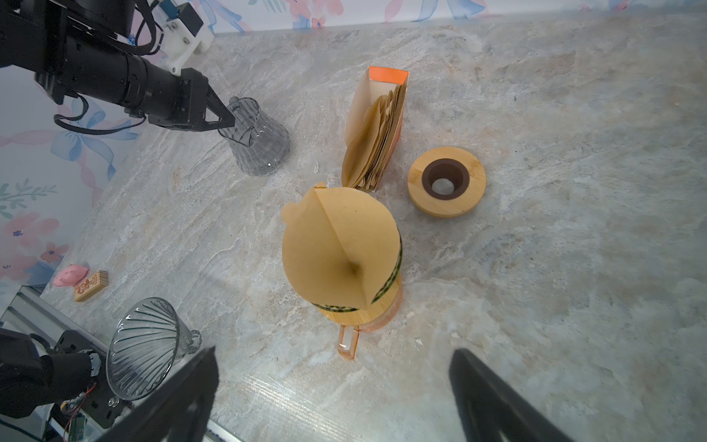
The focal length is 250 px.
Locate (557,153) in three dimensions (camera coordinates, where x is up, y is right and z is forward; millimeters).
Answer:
(87, 307, 340)

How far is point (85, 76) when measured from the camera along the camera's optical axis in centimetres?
25.0

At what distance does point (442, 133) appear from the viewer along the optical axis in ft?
1.31

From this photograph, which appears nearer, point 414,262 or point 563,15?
point 414,262

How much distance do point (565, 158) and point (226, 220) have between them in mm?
529

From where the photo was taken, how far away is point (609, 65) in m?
0.36

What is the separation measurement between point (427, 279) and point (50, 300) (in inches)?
28.77

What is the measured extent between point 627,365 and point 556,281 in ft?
0.29

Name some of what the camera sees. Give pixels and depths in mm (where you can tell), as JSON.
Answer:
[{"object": "dark-rimmed dripper", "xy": [398, 264], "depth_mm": 187}, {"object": "brown paper coffee filter", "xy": [336, 236]}]

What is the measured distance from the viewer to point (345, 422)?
0.978 ft

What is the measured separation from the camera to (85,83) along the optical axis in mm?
254

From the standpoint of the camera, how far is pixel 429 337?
0.30m

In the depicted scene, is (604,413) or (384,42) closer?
(604,413)

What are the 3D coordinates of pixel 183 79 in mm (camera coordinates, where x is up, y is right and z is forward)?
(172, -196, 321)

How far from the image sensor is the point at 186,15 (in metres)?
0.32

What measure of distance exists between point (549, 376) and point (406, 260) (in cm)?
18.4

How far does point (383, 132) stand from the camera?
33.2 centimetres

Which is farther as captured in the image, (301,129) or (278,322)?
(301,129)
